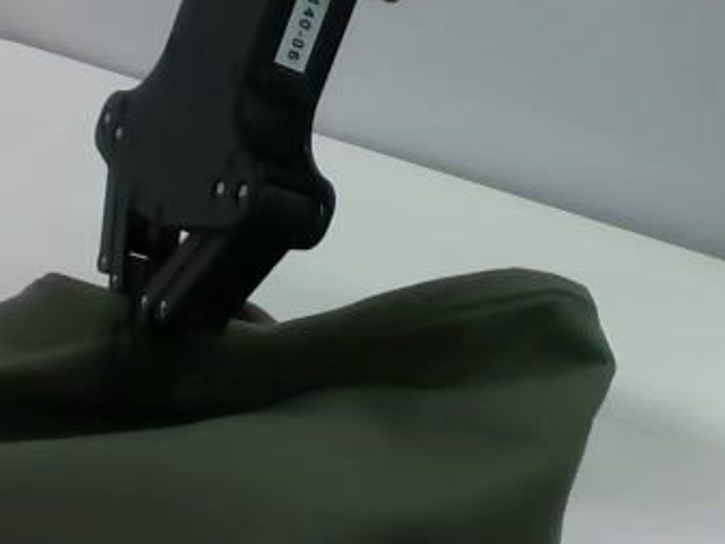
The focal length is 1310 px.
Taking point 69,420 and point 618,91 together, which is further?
point 618,91

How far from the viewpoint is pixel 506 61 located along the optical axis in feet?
2.694

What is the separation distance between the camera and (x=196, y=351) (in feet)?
1.292

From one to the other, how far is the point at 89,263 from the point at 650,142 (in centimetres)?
40.4

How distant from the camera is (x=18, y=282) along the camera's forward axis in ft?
1.705

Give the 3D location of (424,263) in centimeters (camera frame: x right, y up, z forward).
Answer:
(3.2, 0.4, 67.1)

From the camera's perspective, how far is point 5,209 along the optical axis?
0.590 meters

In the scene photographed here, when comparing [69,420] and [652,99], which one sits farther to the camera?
[652,99]

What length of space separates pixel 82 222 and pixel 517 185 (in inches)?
13.36

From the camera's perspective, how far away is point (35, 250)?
556mm

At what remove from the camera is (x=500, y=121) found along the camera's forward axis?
83.6 centimetres

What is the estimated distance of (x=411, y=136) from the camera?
2.794ft

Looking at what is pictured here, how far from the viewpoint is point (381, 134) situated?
855mm

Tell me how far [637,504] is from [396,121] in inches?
16.41

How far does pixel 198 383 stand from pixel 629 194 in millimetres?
497

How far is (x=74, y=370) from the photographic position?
39.3cm

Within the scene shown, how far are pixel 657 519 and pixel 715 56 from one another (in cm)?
40.0

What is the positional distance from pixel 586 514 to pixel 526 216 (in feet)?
1.192

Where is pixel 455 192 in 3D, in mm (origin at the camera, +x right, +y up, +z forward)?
(57, 50, 813)

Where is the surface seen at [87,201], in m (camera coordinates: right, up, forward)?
(-0.133, 0.034, 0.630)
